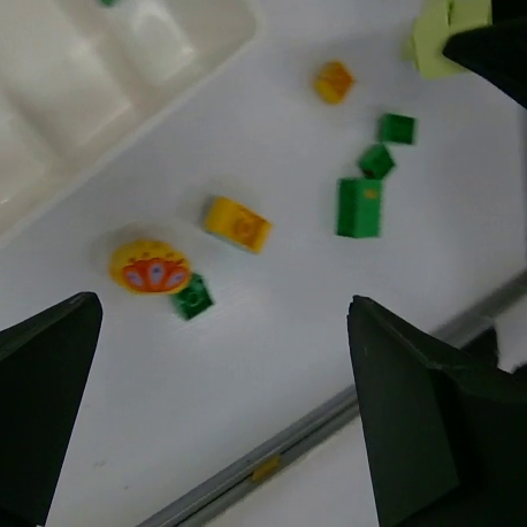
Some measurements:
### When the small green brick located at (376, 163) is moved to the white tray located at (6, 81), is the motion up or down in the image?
Up

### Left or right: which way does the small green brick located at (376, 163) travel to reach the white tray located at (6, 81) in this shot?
Left

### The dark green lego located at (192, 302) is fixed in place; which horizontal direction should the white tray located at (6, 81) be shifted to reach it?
Right

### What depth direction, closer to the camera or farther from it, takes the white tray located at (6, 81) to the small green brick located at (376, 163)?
Farther

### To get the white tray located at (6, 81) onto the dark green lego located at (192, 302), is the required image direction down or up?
Down

